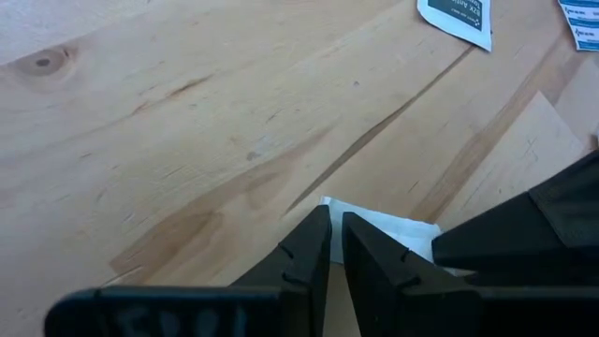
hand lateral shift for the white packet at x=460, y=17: right: 8 centimetres
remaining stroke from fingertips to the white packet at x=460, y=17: 9 centimetres
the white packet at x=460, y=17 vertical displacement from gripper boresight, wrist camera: up: 8 centimetres
